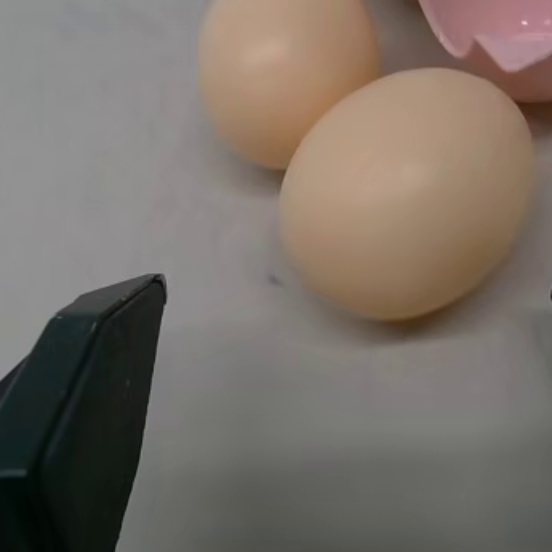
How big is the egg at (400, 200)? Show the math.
Real span ≈ 4.4 cm
Opposite edges: (313, 289), (505, 96)
Span in pixels = √((505 − 313)² + (289 − 96)²) = 272 px
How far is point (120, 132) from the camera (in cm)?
15.5
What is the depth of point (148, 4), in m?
0.186
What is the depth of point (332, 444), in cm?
10.1
